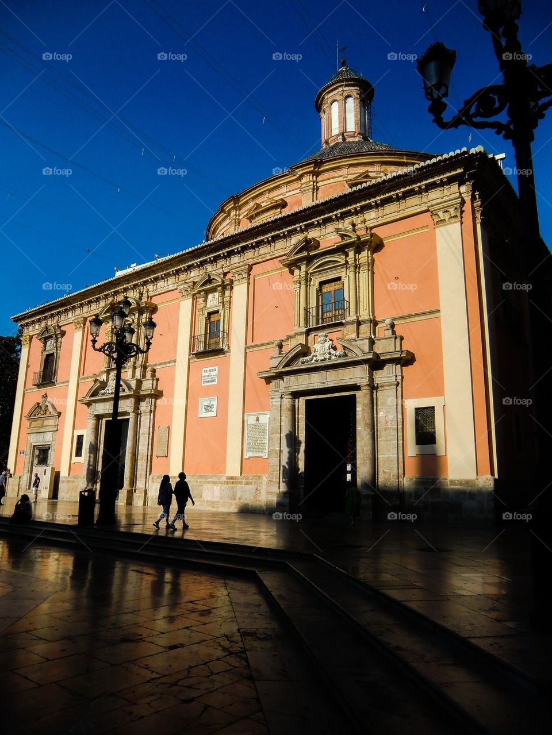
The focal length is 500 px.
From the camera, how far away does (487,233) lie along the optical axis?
13.8m

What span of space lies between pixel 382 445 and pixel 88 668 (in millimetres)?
10409

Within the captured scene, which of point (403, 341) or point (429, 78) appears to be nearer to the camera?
point (429, 78)

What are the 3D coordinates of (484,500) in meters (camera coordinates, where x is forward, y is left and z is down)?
(11.05, -4.59, 2.92)

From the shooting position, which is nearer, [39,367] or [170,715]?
[170,715]

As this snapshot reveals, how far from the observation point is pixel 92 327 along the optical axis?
39.5 feet

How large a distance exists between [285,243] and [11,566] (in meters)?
12.4

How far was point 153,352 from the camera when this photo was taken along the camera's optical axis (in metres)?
19.2

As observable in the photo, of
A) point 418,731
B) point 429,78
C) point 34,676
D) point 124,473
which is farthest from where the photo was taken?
point 124,473

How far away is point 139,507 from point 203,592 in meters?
12.3

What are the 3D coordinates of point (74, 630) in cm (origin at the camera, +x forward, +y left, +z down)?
(391, 157, 205)

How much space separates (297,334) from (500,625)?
11.9 meters

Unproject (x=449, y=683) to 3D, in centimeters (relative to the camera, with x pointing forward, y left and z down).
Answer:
(265, -92, 167)

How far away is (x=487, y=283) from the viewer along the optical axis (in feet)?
42.4

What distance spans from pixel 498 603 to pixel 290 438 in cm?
1051

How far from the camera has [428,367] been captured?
41.5 feet

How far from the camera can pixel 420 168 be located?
528 inches

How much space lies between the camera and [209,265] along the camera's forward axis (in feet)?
60.0

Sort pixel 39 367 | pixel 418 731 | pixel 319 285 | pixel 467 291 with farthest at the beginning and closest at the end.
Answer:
pixel 39 367, pixel 319 285, pixel 467 291, pixel 418 731

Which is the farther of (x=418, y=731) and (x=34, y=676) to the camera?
(x=34, y=676)

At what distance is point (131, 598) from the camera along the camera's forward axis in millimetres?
5062

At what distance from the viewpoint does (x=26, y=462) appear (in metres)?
22.3

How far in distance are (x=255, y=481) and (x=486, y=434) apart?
22.0 feet
